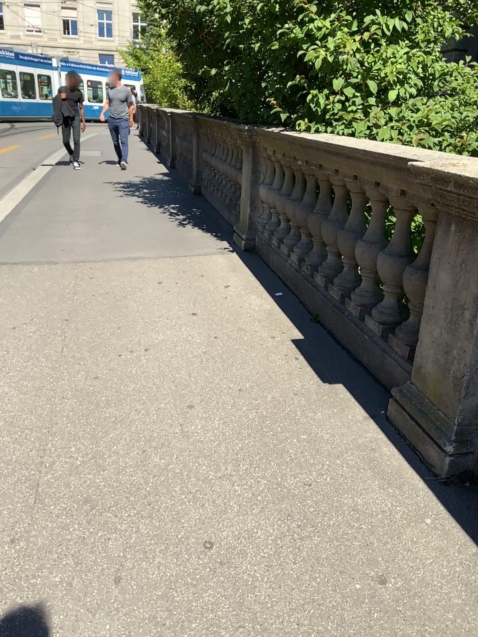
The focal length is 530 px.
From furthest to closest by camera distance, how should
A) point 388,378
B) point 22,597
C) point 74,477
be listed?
point 388,378, point 74,477, point 22,597

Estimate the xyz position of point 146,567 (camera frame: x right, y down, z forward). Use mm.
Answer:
(-273, 736, 1557)

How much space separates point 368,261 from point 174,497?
1690mm

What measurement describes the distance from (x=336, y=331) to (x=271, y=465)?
4.18ft

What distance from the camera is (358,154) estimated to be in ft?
8.08

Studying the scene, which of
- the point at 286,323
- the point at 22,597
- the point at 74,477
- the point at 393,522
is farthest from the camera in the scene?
the point at 286,323

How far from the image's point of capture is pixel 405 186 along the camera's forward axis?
7.24ft

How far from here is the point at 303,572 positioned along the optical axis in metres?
1.54

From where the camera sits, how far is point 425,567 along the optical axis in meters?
1.56

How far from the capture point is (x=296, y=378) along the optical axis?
8.69 ft

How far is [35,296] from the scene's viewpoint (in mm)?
3648

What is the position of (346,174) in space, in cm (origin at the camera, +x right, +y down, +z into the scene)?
(56, -75, 279)

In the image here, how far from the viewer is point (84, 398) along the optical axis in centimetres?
244

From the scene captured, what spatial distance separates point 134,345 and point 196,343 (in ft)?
1.14

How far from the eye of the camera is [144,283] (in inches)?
153

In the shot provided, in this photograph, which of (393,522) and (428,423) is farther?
(428,423)

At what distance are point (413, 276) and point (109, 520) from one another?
5.24ft

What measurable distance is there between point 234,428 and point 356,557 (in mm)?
781

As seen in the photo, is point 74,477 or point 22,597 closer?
point 22,597

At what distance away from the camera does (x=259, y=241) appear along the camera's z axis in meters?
4.56

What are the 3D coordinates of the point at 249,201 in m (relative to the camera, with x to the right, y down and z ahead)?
(0.08, -1.03, 4.76)

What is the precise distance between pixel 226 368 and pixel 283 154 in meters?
1.90

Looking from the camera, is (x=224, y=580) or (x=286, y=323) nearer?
(x=224, y=580)
